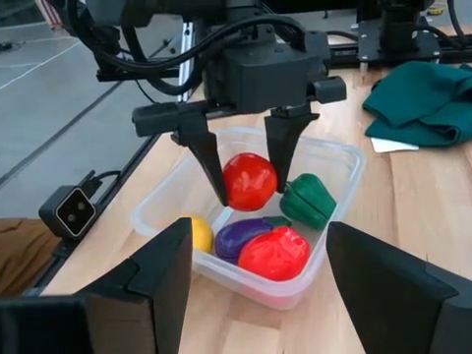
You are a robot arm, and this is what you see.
Teleop here, how wide is the red round fruit near <250, 182> so I can set the jaws, in mm?
49 millimetres wide.

Depth to the red round fruit near <250, 182>, please. I need it in mm.
Depth: 285 millimetres.

